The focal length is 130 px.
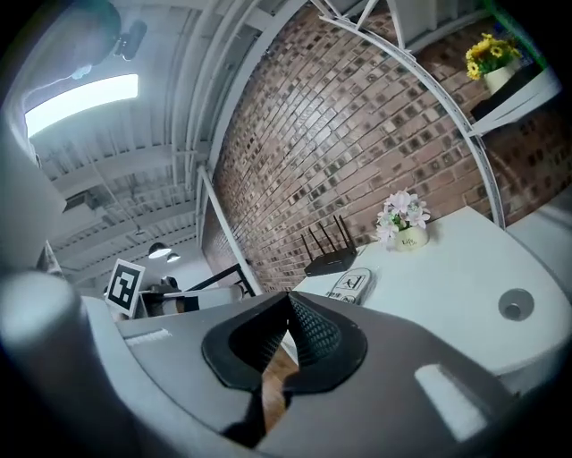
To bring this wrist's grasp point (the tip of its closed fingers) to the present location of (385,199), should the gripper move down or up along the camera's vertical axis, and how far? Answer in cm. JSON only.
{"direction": "up", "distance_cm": 17.6}

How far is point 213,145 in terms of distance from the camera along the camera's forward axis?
1605 millimetres

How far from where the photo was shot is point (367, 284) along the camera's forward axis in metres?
0.335

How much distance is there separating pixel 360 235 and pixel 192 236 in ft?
16.944

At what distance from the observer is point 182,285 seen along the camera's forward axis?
11.423ft

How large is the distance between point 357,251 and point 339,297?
39.7 centimetres

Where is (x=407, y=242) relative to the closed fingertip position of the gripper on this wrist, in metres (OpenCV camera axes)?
(0.419, 0.008, 0.270)

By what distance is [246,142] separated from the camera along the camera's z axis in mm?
1119

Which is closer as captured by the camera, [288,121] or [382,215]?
[382,215]

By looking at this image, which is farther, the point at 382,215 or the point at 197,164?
the point at 197,164

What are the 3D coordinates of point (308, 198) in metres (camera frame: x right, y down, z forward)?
(0.133, -0.176, 0.860)

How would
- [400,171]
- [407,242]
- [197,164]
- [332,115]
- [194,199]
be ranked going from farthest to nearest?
[194,199], [197,164], [332,115], [400,171], [407,242]

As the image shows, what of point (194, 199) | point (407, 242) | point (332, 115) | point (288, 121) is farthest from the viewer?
point (194, 199)

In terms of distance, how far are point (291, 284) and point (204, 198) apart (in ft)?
8.126

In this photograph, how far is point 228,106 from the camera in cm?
111.3

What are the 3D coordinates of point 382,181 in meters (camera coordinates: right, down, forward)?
(0.438, -0.204, 0.533)

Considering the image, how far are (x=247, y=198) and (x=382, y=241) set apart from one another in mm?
1293

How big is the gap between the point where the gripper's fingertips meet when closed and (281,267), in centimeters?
130.3

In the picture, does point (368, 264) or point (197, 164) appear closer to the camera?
point (368, 264)

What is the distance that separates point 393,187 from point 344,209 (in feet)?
0.916

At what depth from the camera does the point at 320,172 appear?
2.441 ft

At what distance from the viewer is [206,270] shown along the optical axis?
3.992 m

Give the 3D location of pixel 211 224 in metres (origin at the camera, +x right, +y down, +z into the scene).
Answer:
(-1.720, -0.025, 2.770)

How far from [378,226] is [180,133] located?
2370mm

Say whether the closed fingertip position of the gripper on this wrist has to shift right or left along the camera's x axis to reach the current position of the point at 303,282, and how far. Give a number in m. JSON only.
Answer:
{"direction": "right", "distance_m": 0.085}

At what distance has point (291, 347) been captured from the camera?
11.57 inches

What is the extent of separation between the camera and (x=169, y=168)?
181.3 cm
